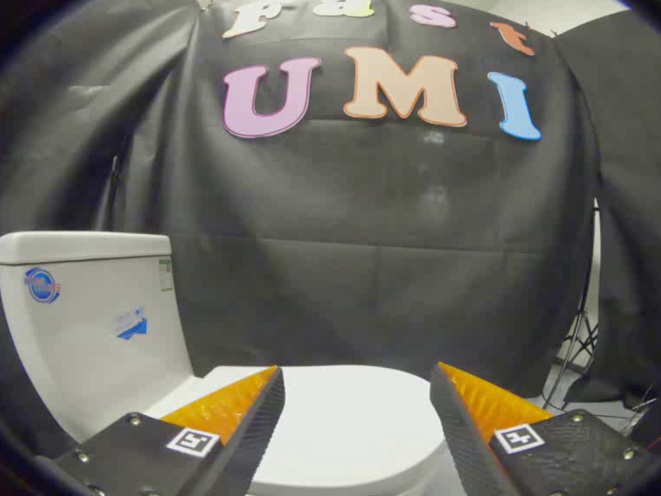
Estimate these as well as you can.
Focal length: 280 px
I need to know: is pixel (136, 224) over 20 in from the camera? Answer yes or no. Yes.
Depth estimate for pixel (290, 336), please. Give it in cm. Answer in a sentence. Pixel (290, 336) lies at roughly 77.6 cm from the camera.
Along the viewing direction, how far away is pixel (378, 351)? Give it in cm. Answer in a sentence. Pixel (378, 351) appears at a camera distance of 74.8 cm.
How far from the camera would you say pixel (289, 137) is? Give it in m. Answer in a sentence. The distance from the camera to pixel (289, 137) is 0.778 m.
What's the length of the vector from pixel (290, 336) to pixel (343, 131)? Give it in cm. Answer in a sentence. Pixel (290, 336) and pixel (343, 131) are 68.7 cm apart.
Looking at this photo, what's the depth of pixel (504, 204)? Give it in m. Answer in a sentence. Pixel (504, 204) sits 0.706 m from the camera.
